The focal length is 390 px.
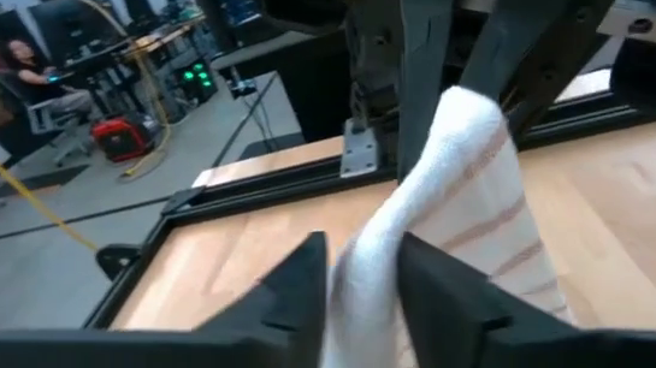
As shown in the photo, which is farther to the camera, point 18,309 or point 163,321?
point 18,309

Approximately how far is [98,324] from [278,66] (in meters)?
0.66

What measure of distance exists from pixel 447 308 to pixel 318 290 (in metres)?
0.03

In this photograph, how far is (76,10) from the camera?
13.182 feet

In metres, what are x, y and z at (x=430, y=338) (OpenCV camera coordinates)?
(0.023, 0.034, 0.086)

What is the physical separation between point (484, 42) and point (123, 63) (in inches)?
198.84

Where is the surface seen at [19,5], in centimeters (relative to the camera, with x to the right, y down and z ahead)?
(-323.1, -187.3, 407.7)

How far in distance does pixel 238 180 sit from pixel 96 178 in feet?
13.39

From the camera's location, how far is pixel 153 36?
4239 millimetres

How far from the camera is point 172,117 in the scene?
470.0 centimetres

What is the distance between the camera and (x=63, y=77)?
4.23 m

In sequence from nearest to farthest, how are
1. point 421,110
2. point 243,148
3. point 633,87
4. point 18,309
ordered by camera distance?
point 421,110, point 633,87, point 18,309, point 243,148

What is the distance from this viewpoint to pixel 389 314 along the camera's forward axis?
0.349 feet

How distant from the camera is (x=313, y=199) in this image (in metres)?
0.54

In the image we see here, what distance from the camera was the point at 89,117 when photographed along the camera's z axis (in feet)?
15.28

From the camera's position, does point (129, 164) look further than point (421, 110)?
Yes

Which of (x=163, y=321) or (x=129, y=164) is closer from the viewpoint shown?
(x=163, y=321)

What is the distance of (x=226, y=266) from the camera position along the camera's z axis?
479 millimetres

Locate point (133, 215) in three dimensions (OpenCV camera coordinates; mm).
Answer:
(-1498, 246, 2984)

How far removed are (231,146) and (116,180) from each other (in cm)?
123.9

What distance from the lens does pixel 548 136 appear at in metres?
0.47

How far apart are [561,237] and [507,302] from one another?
13.33 inches

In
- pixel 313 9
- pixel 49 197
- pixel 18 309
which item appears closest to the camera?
pixel 313 9
